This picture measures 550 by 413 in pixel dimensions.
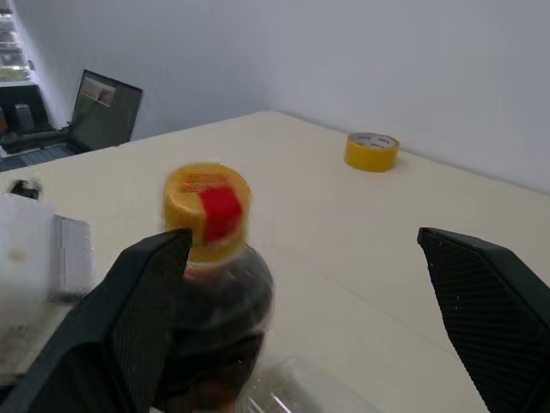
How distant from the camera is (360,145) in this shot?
557 mm

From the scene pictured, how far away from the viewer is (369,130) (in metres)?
0.693

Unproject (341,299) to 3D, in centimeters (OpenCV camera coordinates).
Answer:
(6.4, 8.5, 31.1)

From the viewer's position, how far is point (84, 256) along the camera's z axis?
0.353ft

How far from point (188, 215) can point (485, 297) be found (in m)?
0.080

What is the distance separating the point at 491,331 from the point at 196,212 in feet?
0.265

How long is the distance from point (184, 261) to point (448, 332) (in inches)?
2.85

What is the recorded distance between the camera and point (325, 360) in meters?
0.257

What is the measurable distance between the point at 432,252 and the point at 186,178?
0.079 m

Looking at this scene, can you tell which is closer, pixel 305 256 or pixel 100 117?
pixel 305 256

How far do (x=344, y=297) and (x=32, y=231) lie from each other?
0.886 ft

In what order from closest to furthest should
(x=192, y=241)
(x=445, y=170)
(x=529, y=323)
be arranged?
(x=529, y=323)
(x=192, y=241)
(x=445, y=170)

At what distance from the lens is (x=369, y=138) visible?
596 mm

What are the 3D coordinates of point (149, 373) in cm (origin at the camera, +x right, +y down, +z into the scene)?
(-2.5, 3.4, 6.9)

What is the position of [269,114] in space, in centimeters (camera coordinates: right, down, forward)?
(-0.6, -23.0, 83.1)

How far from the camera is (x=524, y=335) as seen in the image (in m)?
0.061

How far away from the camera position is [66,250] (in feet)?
0.329

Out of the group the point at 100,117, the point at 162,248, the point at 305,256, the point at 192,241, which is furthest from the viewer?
the point at 100,117

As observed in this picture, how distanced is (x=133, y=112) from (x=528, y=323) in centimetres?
91.6

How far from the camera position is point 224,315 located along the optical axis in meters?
0.115

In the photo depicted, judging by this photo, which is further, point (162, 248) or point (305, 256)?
point (305, 256)

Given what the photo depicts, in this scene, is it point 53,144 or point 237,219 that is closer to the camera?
point 237,219

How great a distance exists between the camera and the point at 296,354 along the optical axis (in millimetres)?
260
